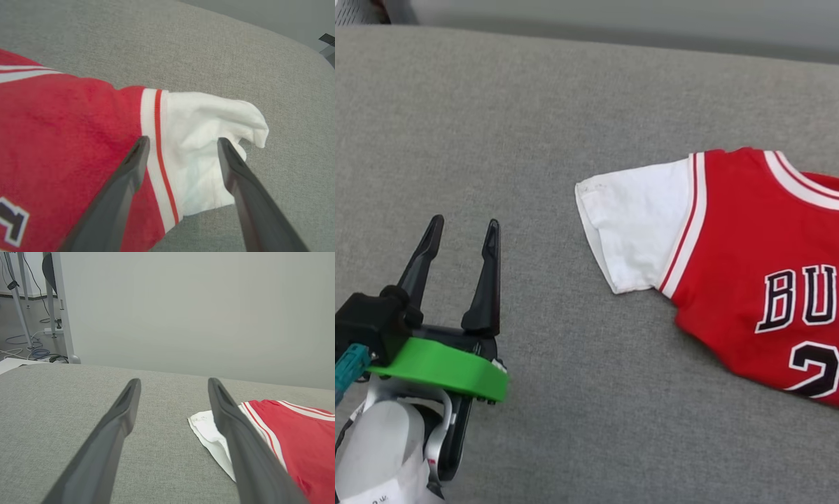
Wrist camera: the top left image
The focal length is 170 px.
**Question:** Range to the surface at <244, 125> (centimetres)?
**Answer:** ~17 cm

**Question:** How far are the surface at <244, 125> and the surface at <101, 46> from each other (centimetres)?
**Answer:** ~17 cm

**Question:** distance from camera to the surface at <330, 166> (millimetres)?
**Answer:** ~195 mm

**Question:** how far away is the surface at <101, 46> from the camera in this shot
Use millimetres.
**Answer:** ~181 mm

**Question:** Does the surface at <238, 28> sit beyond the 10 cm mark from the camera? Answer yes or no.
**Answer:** yes

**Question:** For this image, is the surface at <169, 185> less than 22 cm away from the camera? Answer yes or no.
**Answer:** yes

